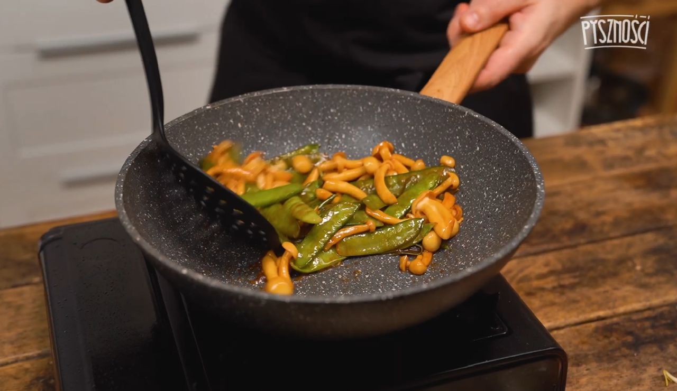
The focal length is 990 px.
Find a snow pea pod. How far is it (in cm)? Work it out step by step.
Pixel: (381, 239)
Edges: (336, 251), (422, 226)
Size in pixels = √((422 - 336)² + (251 - 226)²) = 90 px
Actual size ≈ 6.1 cm
Depth = focal length · actual size / size in pixels = 990 · 6.1 / 90 = 67.1 cm
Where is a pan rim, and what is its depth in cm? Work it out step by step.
Pixel: (331, 300)
Edges: (118, 216), (544, 199)
Size in pixels = √((544 - 118)² + (216 - 199)²) = 426 px
Actual size ≈ 23.7 cm
Depth = focal length · actual size / size in pixels = 990 · 23.7 / 426 = 55.1 cm
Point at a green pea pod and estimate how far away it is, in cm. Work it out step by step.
Pixel: (401, 180)
Edges: (353, 184), (451, 169)
Size in pixels = √((451 - 353)² + (184 - 169)²) = 99 px
Actual size ≈ 7.1 cm
Depth = focal length · actual size / size in pixels = 990 · 7.1 / 99 = 71.0 cm
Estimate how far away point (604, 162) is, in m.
0.889
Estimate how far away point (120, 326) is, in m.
0.640
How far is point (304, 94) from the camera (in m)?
0.748
